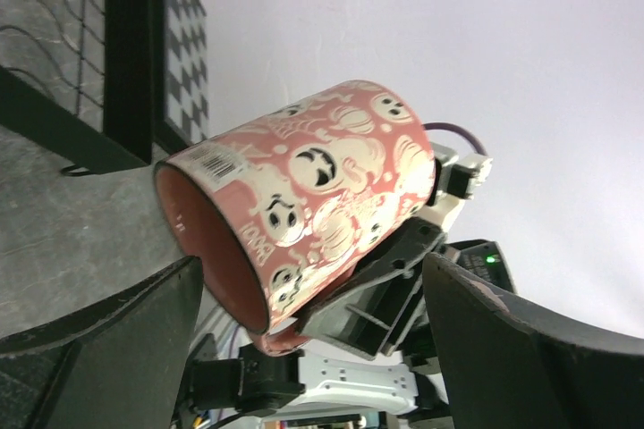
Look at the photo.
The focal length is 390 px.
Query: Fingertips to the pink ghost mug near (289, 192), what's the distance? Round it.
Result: approx. 0.03 m
